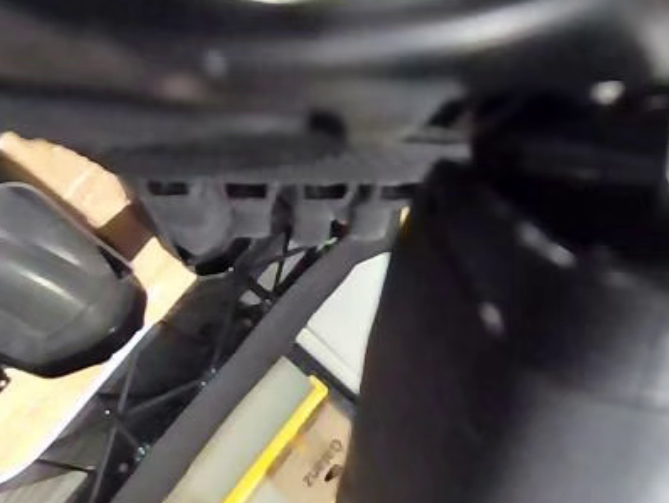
- Is the separation between the spot at (505, 219) and the camera under 9.1cm? (Y/N)
= Y.
- Compute the depth of the spot at (637, 412) in camera coordinates. (in centimetres)
= 4.8
- What distance separates the spot at (642, 155) from the camera, in centimetres?
= 5.5
- Compute the depth of the spot at (572, 254) in camera coordinates. (in centimetres)
= 4.9
- Using depth, how far is the spot at (637, 412) from the spot at (394, 423), in centimetres?
= 2.6
- What's the camera depth reading for the spot at (187, 150), in centimetres?
= 6.5
- Estimate the camera's range to the spot at (394, 423). (in centimetres)
= 6.3
- Camera distance of the spot at (130, 133), in centimetres?
= 5.9
